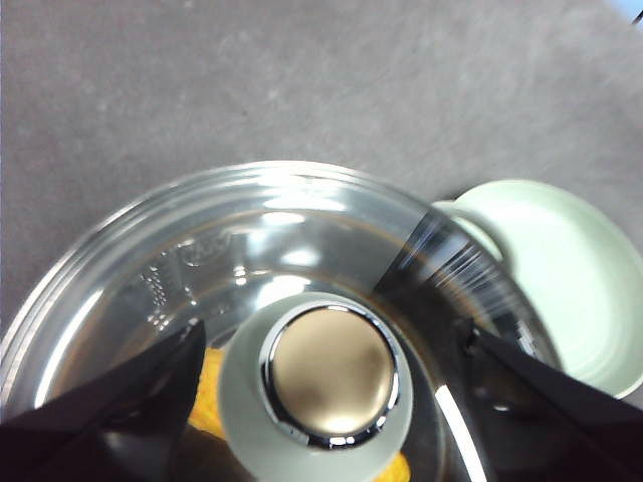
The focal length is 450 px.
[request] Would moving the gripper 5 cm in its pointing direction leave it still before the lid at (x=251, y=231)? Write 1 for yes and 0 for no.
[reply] 1
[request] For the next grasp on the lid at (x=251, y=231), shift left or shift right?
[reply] My answer: left.
